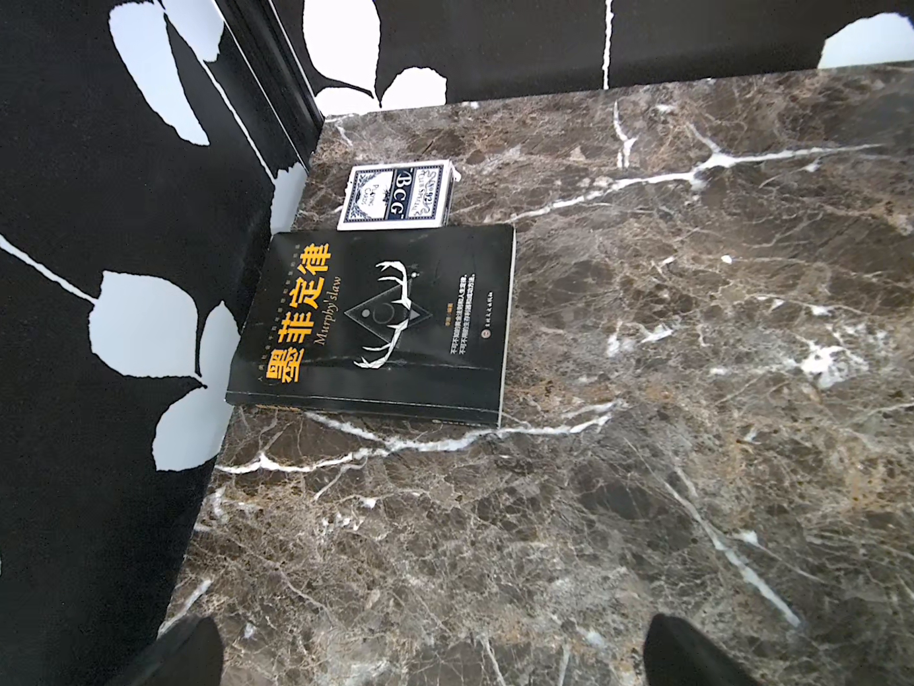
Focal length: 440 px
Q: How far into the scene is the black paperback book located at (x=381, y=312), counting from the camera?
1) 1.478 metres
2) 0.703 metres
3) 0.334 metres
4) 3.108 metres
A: 3) 0.334 metres
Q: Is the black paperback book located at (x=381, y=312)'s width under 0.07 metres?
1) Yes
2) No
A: 2) No
